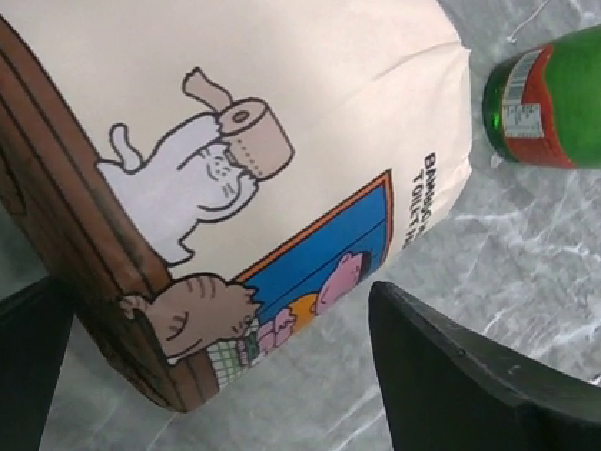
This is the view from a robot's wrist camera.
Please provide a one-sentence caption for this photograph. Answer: A package printed with cartoon cats lies between dark gripper fingers on a grey marbled surface.
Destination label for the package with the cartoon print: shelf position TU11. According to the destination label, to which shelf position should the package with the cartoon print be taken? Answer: The package should be taken to shelf position TU11.
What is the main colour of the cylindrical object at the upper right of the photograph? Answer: Bright green
Estimate the straight-line distance from the gripper tips to the wrapped printed roll near (228, 120). Tell me briefly. Answer: Around 5.5 centimetres to the wrapped printed roll near (228, 120).
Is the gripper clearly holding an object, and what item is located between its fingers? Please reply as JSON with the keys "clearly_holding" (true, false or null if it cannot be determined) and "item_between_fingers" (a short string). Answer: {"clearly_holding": null, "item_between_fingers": "package with cartoon cat artwork"}
